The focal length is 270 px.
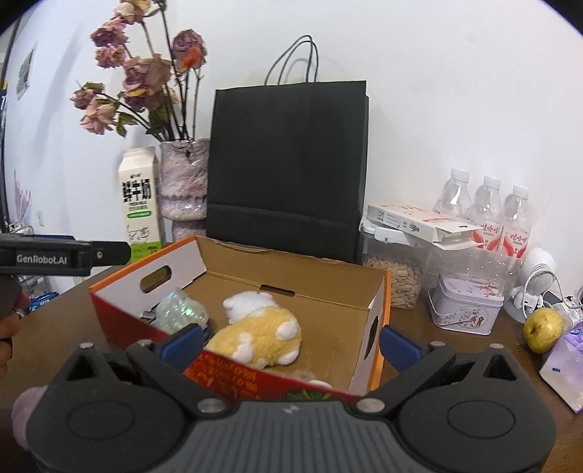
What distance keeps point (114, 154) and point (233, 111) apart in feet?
1.692

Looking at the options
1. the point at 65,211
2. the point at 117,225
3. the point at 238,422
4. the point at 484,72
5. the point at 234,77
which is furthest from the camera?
the point at 65,211

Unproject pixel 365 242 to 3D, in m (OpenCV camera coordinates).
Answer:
(0.105, -0.029, 0.380)

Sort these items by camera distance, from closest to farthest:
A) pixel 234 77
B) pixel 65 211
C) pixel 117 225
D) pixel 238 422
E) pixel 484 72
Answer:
pixel 238 422 → pixel 484 72 → pixel 234 77 → pixel 117 225 → pixel 65 211

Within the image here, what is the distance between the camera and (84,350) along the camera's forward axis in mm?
67

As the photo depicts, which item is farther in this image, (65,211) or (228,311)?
(65,211)

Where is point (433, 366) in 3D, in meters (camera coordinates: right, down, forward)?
(0.043, 0.032, 0.071)

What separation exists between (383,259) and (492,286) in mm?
189

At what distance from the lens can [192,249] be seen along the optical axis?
17.58 inches

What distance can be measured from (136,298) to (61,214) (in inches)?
40.32

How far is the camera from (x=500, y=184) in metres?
0.333

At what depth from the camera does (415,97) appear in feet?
1.183

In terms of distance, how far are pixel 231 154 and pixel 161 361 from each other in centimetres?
38.8

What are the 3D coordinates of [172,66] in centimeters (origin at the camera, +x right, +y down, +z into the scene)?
(-18.3, -30.2, 30.4)

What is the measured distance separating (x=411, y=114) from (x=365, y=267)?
0.905 ft

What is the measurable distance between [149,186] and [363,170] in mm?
375

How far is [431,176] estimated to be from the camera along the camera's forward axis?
0.405 metres

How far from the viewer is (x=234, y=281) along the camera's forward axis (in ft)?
1.492

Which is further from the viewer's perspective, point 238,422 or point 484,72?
point 484,72

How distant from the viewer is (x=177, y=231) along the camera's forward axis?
0.490m

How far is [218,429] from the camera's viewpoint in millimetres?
47

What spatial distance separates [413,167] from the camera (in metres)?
0.411
